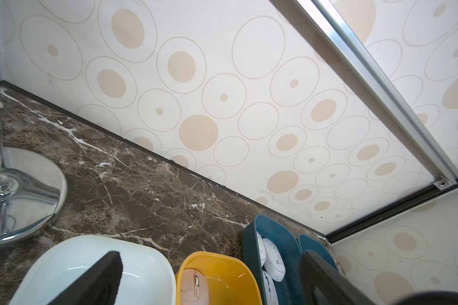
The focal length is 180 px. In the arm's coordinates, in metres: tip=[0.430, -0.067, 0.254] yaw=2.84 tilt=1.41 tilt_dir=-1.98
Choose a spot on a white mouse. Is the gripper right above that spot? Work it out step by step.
White mouse: at (274, 264)
Spot straight below the gripper: below the image
Error right in the image ~ 0.332 m
Error up in the image ~ 0.150 m
Image right, in the arm's axes = (cos(yaw), sin(yaw)) = (cos(2.84), sin(2.84)) = (-0.955, 0.297)
Image up, in the arm's axes = (-sin(yaw), cos(yaw)) = (-0.297, -0.955)
Move = error right * image right + error up * image up = 0.332 * (-0.955, 0.297) + 0.150 * (-0.297, -0.955) = (-0.362, -0.045) m
Target = tip + move = (0.430, -0.067) + (-0.362, -0.045) = (0.068, -0.112) m
Distance to move = sqrt((-0.362)**2 + (-0.045)**2) = 0.365 m
Lined up (within 0.02 m)? 0.365 >= 0.02, so no
